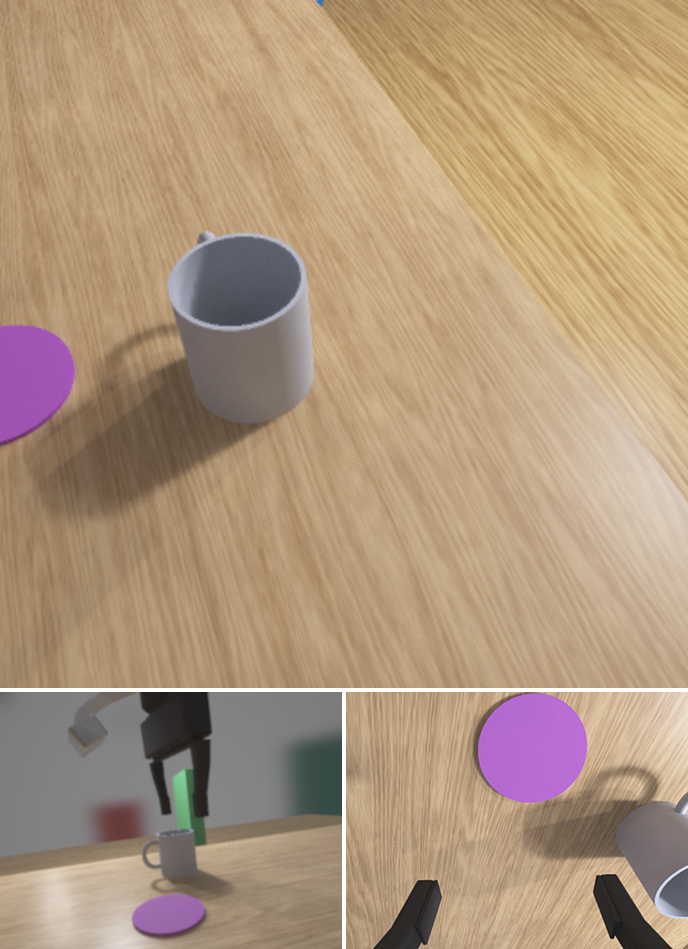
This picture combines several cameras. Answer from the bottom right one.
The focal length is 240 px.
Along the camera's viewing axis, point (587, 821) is 27 centimeters out.
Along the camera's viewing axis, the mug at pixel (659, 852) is 21 centimeters out.
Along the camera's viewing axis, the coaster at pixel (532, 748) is 21 centimeters out.
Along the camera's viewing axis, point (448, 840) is 27 centimeters out.
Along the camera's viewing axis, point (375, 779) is 23 centimeters out.
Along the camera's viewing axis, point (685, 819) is 22 centimeters out.
